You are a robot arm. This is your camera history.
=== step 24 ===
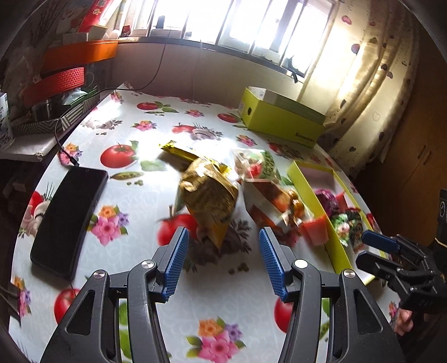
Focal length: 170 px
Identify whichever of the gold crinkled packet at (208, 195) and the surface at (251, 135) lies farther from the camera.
The surface at (251, 135), it's more distant.
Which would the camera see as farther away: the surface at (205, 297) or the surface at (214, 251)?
The surface at (214, 251) is the farther one.
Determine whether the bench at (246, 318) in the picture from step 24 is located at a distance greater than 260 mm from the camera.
no
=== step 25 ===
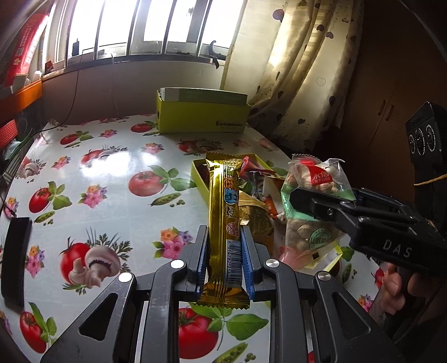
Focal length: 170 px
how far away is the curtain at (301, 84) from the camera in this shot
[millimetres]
It's about 680 mm away.
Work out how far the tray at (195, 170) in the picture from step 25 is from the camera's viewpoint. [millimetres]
Roughly 295 mm from the viewpoint.
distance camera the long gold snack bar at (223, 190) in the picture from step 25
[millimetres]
Looks like 126 mm.
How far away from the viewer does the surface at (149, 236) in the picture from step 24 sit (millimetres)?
Roughly 179 mm.
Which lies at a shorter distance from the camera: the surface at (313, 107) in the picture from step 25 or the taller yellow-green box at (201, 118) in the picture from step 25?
The closer one is the taller yellow-green box at (201, 118) in the picture from step 25.
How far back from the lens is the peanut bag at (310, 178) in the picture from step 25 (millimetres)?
The depth is 121 mm.
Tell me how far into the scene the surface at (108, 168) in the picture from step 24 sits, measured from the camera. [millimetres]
The camera is 226 mm from the surface at (108, 168) in the picture from step 24.
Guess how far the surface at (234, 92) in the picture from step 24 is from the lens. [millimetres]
About 633 mm from the camera.
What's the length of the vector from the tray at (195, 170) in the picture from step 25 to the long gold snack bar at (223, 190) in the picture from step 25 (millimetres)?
Somewhere around 178 mm.
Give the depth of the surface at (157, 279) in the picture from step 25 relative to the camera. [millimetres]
66 mm from the camera.
